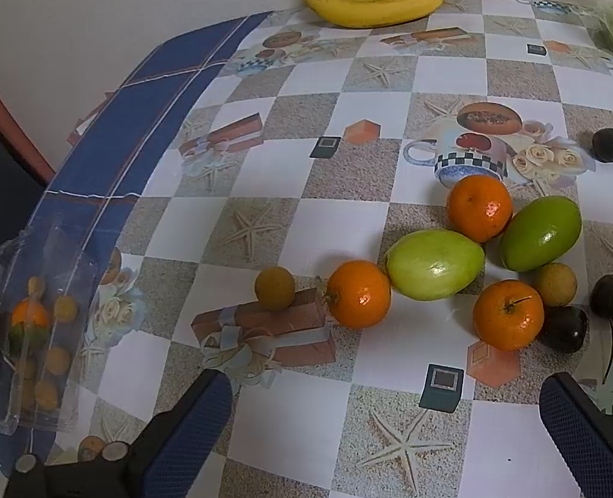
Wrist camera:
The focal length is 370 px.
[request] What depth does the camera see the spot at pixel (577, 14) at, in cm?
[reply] 31cm.
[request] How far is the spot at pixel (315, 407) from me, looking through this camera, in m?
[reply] 0.19m.
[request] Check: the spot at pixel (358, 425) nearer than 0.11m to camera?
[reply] Nope.
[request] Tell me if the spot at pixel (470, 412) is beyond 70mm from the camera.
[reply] Yep.
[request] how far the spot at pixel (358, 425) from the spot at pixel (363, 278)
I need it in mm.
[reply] 79mm.
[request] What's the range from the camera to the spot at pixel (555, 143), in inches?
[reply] 9in.
